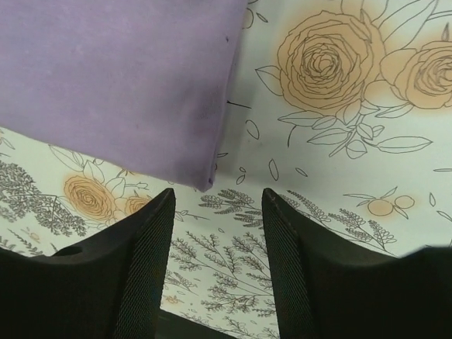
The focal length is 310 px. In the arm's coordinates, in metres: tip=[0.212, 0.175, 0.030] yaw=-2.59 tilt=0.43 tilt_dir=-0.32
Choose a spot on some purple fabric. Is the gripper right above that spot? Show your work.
Purple fabric: at (104, 63)
Spot straight below the gripper: (227, 174)
Offset right in the image ≈ -0.056 m
Offset up in the image ≈ 0.059 m
Image right, in the arm's axes = (cos(yaw), sin(yaw)) = (cos(-2.59), sin(-2.59)) = (-0.852, -0.524)
Image up, in the arm's axes = (-sin(yaw), cos(yaw)) = (0.524, -0.852)
Move = offset right × image right + offset up × image up = -0.056 × (-0.852, -0.524) + 0.059 × (0.524, -0.852) = (0.079, -0.021) m
New position = tip + move = (0.212, 0.175) + (0.079, -0.021) = (0.291, 0.154) m
Distance to move = √(0.079² + (-0.021)²) = 0.082 m
Lined up (within 0.02 m)? 0.082 ≥ 0.02, so no
